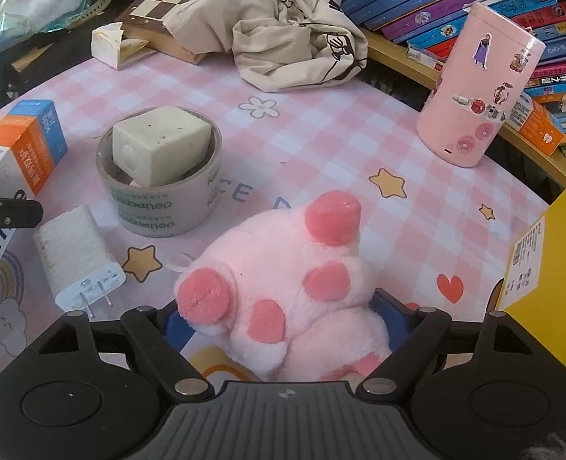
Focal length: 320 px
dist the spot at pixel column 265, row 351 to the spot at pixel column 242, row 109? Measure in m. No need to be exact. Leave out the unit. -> 0.24
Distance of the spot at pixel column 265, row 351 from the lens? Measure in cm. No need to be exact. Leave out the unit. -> 11
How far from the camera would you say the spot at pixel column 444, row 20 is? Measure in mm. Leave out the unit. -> 321
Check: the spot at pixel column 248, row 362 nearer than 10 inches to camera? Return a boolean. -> true
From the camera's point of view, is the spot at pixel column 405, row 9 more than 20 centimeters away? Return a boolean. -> true
